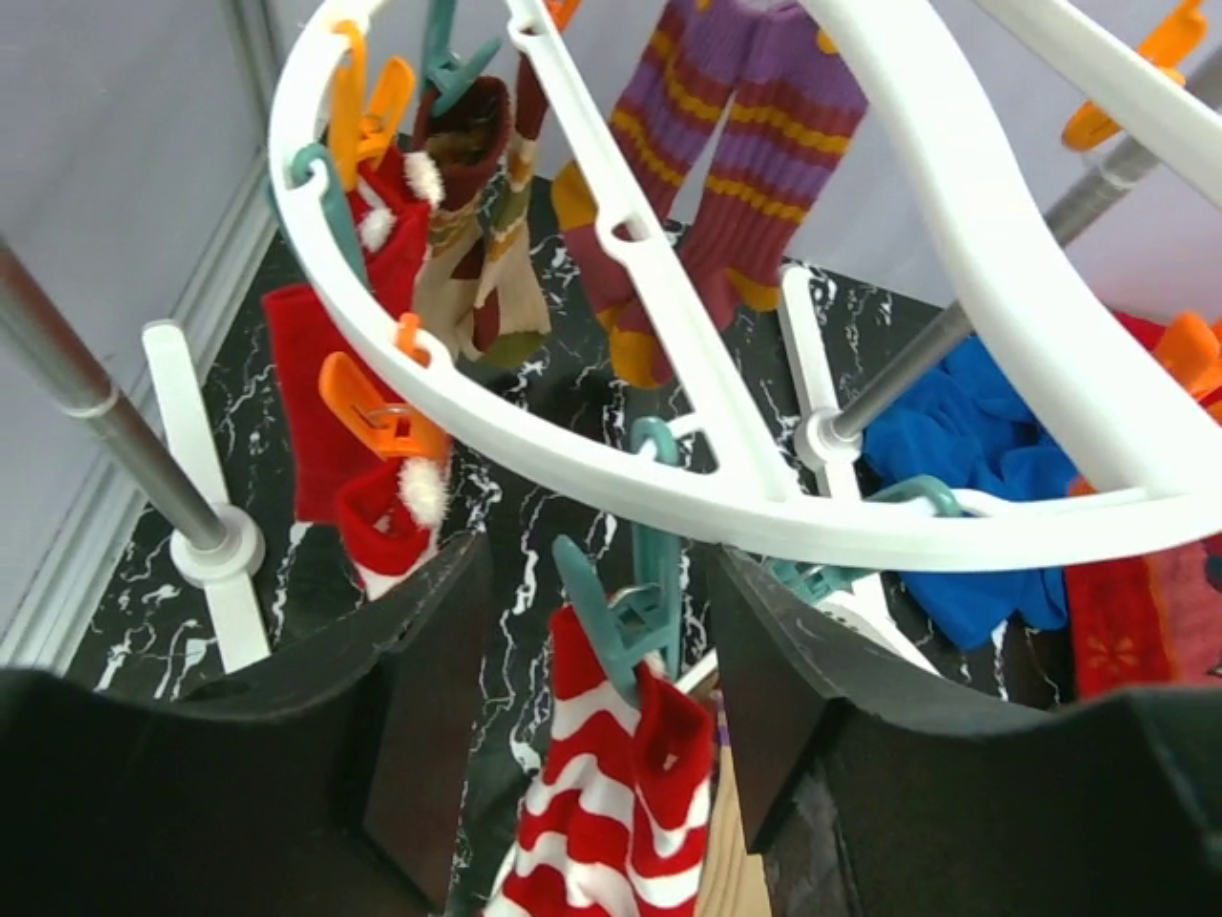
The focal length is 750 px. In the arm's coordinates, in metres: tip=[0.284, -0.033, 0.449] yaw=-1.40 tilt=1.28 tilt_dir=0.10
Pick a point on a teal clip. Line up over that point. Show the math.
Teal clip: pixel (447, 71)
Going straight down, the gripper lands at: (468, 722)
Gap right in the image ≈ -0.050 m
Gap up in the image ≈ 0.224 m
Image right, in the arm's axes = (cos(yaw), sin(yaw)) = (cos(-1.40), sin(-1.40)) = (0.170, -0.985)
Image up, in the arm's axes = (-sin(yaw), cos(yaw)) = (0.985, 0.170)
Move = gap right × image right + gap up × image up = -0.050 × (0.170, -0.985) + 0.224 × (0.985, 0.170) = (0.212, 0.087) m
Goal = tip + move = (0.284, -0.033) + (0.212, 0.087) = (0.496, 0.054) m
Length of the move = √(0.212² + 0.087²) = 0.229 m
Already lined up (within 0.02 m)? 0.229 ≥ 0.02, so no
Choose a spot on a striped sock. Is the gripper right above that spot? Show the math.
Striped sock: pixel (799, 104)
Going straight down, the gripper lands at: (468, 722)
Gap right in the image ≈ 0.118 m
Gap up in the image ≈ 0.269 m
Image right, in the arm's axes = (cos(yaw), sin(yaw)) = (cos(-1.40), sin(-1.40)) = (0.170, -0.985)
Image up, in the arm's axes = (-sin(yaw), cos(yaw)) = (0.985, 0.170)
Move = gap right × image right + gap up × image up = 0.118 × (0.170, -0.985) + 0.269 × (0.985, 0.170) = (0.285, -0.070) m
Goal = tip + move = (0.284, -0.033) + (0.285, -0.070) = (0.569, -0.103) m
Length of the move = √(0.285² + (-0.070)²) = 0.293 m
Lined up (within 0.02 m)? 0.293 ≥ 0.02, so no
